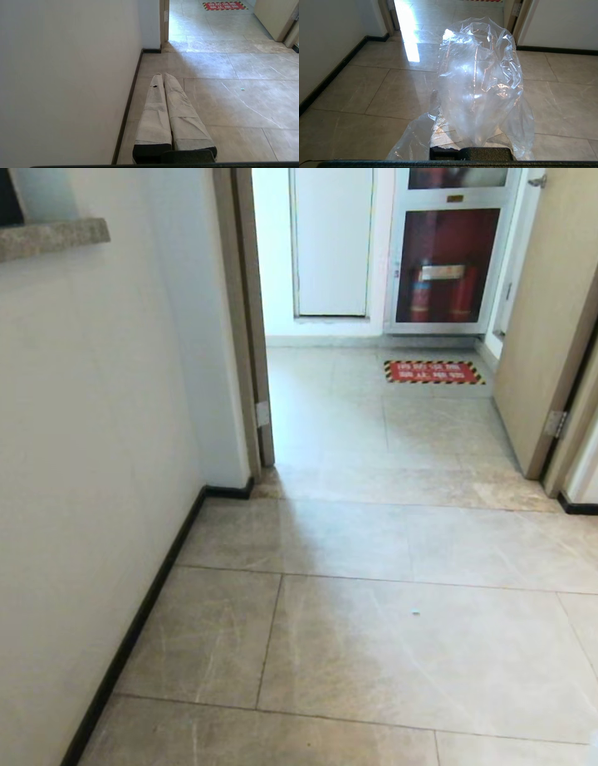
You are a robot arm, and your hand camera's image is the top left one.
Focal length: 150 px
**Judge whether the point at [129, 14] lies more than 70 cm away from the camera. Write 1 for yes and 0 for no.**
1

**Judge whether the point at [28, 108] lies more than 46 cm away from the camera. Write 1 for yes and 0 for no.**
0

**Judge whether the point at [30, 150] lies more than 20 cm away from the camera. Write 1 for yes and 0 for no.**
1

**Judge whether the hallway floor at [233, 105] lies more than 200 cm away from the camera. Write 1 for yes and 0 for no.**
0

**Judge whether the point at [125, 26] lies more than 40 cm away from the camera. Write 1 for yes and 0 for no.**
1

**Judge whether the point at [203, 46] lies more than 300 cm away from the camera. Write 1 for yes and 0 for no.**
0

